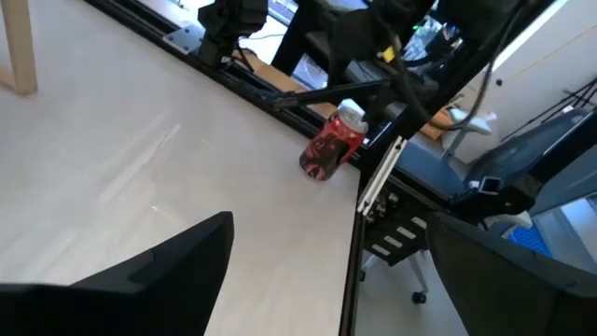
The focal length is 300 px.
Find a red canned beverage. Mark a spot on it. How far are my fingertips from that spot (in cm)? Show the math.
Where the fingertips would meet: pixel (329, 224), depth ≈ 11.0 cm
Red canned beverage: pixel (334, 144), depth ≈ 46.3 cm
Ahead = object depth − fingertip depth = 46.3 − 11.0 = 35.3 cm
Right of the fingertips ≈ 4.1 cm
Down from the fingertips ≈ -6.0 cm
Distance = √(ahead² + right² + down²) = √(35.3² + 4.1² + (-6.0)²) = 36.0 cm
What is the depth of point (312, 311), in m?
0.37
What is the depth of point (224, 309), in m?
0.32
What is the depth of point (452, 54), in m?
0.45
